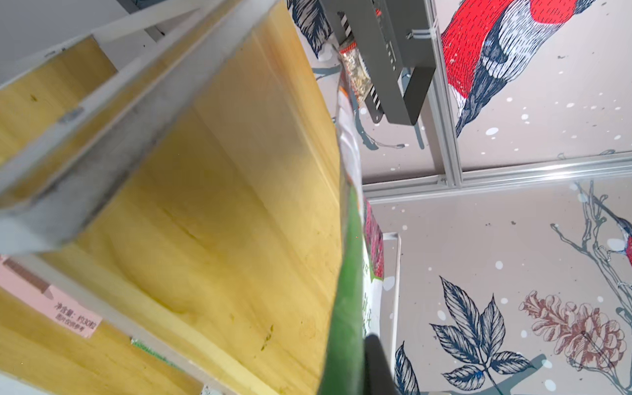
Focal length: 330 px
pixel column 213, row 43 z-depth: 0.12 meters.
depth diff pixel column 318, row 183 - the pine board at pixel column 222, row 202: 0.09 meters.
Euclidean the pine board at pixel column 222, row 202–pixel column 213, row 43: 0.07 meters.
